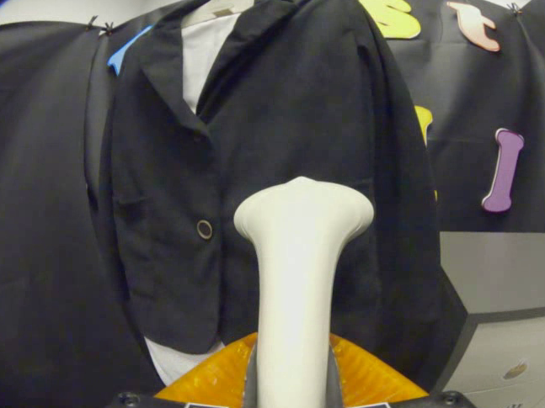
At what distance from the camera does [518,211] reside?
0.654 meters

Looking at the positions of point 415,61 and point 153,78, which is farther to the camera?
point 415,61

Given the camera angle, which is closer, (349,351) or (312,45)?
(349,351)

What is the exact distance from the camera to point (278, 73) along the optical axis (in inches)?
12.00

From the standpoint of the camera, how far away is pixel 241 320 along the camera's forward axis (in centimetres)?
30.9

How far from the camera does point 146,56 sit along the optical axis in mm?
327

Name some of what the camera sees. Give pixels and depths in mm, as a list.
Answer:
- black jacket (271, 165): 302 mm
- cream garment steamer (296, 317): 113 mm
- white mannequin torso (211, 39): 323 mm

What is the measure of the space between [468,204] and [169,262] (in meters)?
0.805

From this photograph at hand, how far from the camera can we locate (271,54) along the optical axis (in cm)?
30.6

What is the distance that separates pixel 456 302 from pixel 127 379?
1360mm

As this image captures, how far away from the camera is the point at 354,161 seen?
0.286m

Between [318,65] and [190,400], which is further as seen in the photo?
[318,65]

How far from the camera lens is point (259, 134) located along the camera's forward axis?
1.007 feet

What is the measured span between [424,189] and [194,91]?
0.316m

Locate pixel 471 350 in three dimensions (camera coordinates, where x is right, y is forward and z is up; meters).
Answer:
(0.220, 0.204, -0.181)

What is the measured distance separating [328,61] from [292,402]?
0.366m

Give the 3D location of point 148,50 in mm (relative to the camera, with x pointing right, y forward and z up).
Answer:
(-192, 327, 274)

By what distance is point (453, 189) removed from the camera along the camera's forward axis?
2.238ft
